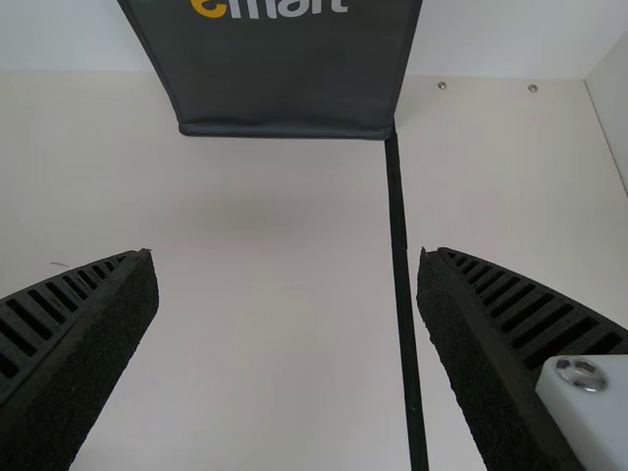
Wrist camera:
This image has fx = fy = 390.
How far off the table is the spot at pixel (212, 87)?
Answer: About 8.0 cm.
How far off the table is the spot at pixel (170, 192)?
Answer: About 0.0 cm.
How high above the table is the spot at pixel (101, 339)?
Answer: About 34.9 cm.
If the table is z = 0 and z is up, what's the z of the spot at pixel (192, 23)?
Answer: About 16.9 cm.
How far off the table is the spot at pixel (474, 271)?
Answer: About 34.1 cm.
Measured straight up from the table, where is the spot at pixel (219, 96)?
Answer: About 6.5 cm.
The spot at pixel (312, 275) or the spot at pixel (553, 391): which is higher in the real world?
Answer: The spot at pixel (553, 391).
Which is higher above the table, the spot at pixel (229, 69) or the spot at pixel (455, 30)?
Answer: The spot at pixel (229, 69).
